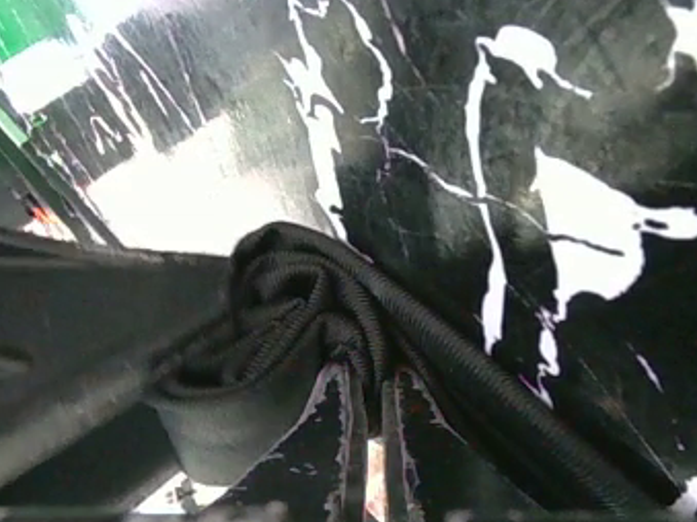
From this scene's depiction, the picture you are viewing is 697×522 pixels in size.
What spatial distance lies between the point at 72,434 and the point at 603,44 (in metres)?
0.100

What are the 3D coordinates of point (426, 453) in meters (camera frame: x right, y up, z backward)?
(0.010, -0.023, -0.097)

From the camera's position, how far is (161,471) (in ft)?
0.512

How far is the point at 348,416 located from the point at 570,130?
2.20 inches

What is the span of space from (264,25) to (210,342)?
5.4 centimetres

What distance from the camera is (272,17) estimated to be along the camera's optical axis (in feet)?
0.347

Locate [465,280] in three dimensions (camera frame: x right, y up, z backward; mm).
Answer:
(16, -3, -110)

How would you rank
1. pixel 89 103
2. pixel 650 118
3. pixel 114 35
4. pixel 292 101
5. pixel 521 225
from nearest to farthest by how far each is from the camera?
pixel 650 118
pixel 521 225
pixel 292 101
pixel 114 35
pixel 89 103

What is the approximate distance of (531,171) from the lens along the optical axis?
0.080 m

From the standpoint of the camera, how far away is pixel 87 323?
0.430ft

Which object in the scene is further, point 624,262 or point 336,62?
point 336,62

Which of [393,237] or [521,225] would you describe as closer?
[521,225]

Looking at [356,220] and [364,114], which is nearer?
[364,114]

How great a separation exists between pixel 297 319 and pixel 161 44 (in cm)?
5.8

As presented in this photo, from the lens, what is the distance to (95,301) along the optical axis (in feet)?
0.440

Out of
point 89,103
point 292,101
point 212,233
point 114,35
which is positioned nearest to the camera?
point 292,101

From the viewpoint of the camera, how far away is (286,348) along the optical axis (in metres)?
0.135

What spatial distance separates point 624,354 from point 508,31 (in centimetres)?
3.9

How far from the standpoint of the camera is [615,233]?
0.075 meters

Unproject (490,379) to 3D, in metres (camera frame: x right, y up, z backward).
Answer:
(0.021, -0.017, -0.116)

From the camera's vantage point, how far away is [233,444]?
14.2cm

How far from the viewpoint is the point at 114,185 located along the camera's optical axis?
1.010 ft

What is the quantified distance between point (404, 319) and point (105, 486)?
0.224 ft
